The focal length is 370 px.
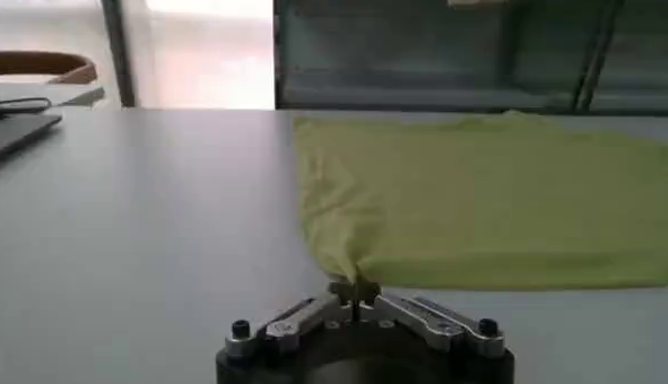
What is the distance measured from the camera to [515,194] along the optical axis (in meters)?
0.366

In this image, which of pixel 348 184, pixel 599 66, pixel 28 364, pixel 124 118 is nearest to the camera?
pixel 28 364

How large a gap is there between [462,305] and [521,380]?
5.2 cm

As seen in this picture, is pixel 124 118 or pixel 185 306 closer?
pixel 185 306

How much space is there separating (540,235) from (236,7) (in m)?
1.604

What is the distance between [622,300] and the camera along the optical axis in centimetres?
23.1

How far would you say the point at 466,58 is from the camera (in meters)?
1.540

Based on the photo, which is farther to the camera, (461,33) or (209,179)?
(461,33)

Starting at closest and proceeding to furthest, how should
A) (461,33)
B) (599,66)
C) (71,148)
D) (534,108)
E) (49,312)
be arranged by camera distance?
(49,312) < (71,148) < (599,66) < (534,108) < (461,33)

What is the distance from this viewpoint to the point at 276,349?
0.129m

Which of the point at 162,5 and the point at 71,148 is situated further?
the point at 162,5

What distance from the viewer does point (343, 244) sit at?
0.267 meters

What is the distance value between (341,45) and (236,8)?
49.1 cm

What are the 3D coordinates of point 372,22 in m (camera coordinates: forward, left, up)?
(1.438, -0.148, 0.653)

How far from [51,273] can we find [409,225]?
24.9cm

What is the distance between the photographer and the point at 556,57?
145.8 centimetres

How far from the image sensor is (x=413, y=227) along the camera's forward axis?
0.298 m

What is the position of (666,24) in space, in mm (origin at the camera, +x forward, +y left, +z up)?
(1582, -1393, 703)

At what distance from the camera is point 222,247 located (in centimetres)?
26.1

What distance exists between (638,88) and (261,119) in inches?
64.97

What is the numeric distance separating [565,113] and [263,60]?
1.190 metres

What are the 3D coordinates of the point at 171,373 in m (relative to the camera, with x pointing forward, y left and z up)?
(0.169, 0.075, -0.084)

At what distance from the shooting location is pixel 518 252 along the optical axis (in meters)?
0.268
